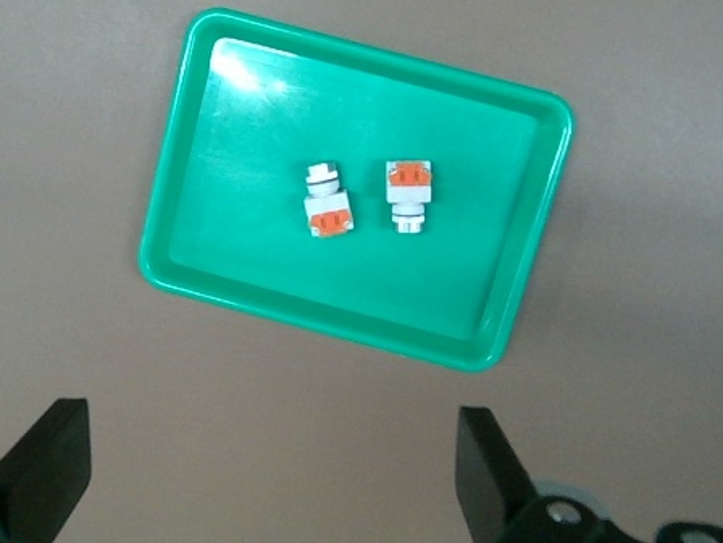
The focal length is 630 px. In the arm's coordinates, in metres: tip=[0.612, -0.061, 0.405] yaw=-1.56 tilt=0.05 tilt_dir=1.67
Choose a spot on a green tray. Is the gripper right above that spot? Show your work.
Green tray: pixel (262, 248)
Where the gripper would land: (325, 236)
Error right in the image ≈ -0.060 m
Error up in the image ≈ -0.014 m
Image right, in the arm's axes = (cos(yaw), sin(yaw)) = (cos(-1.56), sin(-1.56)) = (0.011, -1.000)
Image up, in the arm's axes = (-sin(yaw), cos(yaw)) = (1.000, 0.011)
Move = error right × image right + error up × image up = -0.060 × (0.011, -1.000) + (-0.014) × (1.000, 0.011) = (-0.015, 0.060) m
New position = tip + move = (0.612, -0.061) + (-0.015, 0.060) = (0.597, -0.001) m
Length of the move = √((-0.015)² + 0.060²) = 0.062 m
Lined up (within 0.02 m)? 0.062 ≥ 0.02, so no
